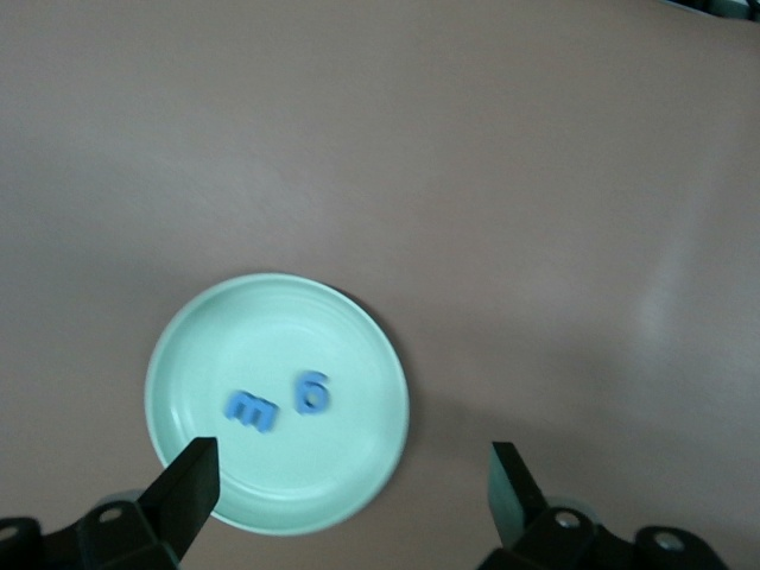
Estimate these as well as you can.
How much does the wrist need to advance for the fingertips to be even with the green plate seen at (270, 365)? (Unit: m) 0.203 meters
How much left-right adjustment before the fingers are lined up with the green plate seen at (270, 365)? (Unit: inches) left: 3.2 inches
